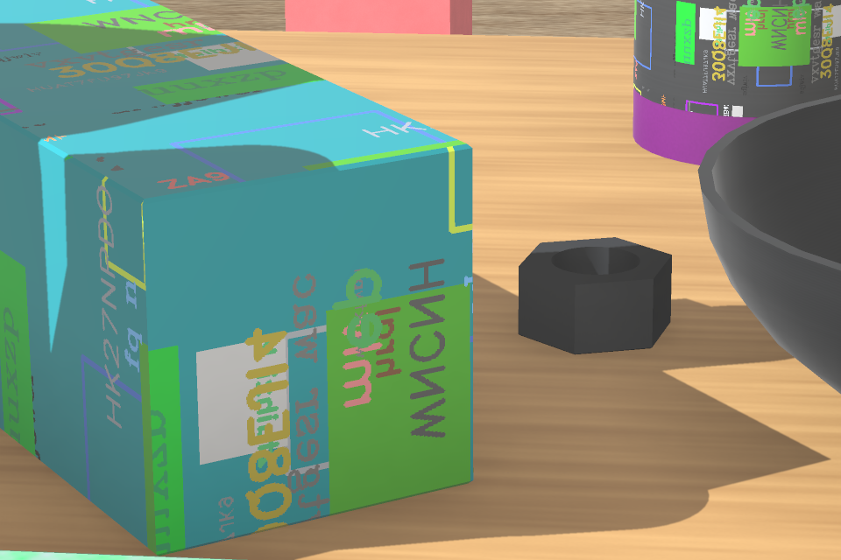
Would you say the nut @ x=595, y=295 is wider than 2cm? Write 1 for yes and 0 for no.
1
What's the distance from my viewpoint to the nut @ x=595, y=295, in cm? Just the number.
66.7
